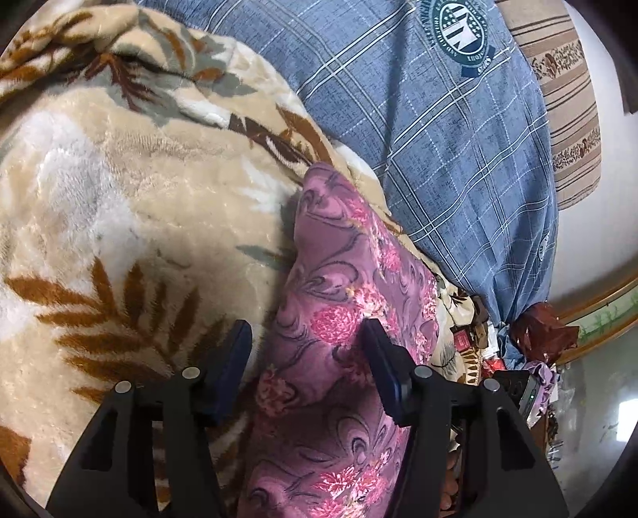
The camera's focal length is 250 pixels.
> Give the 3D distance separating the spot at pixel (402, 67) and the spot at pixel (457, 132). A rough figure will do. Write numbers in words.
Thirteen centimetres.
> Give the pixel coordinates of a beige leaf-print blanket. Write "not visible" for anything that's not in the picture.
(120, 223)
